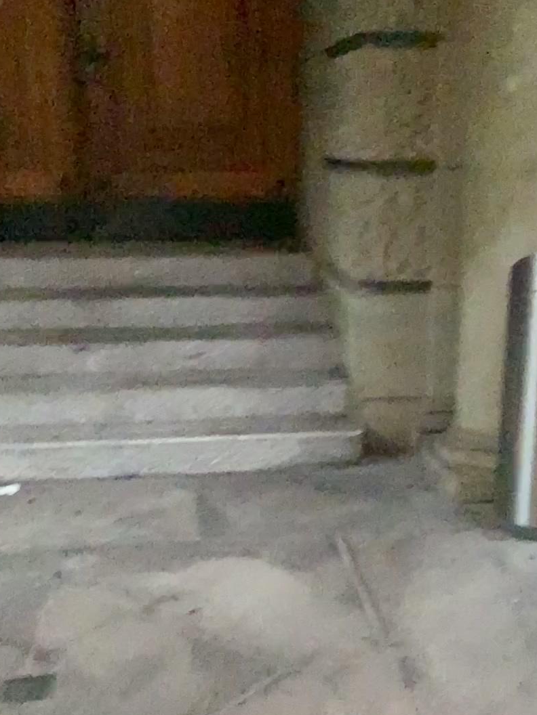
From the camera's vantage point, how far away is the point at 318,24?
490 centimetres

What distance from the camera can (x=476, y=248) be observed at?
4073 mm

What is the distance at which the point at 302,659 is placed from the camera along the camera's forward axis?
298cm

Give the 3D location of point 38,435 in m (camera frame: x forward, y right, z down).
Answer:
(4.64, -0.98, 0.34)

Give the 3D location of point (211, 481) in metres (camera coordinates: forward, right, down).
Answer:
(4.47, -0.24, 0.52)

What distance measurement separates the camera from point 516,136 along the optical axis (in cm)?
401

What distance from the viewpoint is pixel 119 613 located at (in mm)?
3296

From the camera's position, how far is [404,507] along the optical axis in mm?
4239

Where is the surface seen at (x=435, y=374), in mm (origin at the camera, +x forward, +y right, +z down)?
(4536, 705, 75)

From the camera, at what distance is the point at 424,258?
178 inches

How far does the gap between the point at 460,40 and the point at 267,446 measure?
6.03 ft

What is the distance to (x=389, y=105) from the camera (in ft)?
14.9

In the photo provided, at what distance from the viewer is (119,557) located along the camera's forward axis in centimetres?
374
